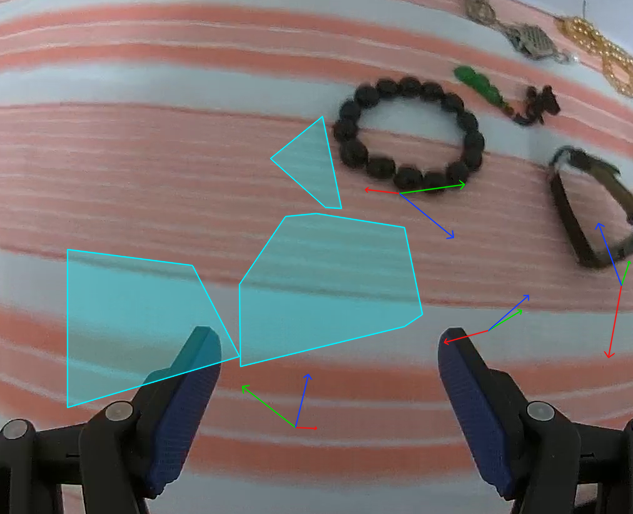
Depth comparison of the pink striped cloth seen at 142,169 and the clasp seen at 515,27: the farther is the clasp.
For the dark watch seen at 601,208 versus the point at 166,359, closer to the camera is the point at 166,359.
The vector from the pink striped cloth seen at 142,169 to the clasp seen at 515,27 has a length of 25.1 cm.
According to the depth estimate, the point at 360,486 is 14.1 cm from the camera.
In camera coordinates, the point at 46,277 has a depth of 14.4 cm.
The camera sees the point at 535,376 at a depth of 16.0 cm.
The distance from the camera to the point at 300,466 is 14.1 cm.
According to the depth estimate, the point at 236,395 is 14.5 cm from the camera.
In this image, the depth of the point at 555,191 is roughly 17.8 cm.
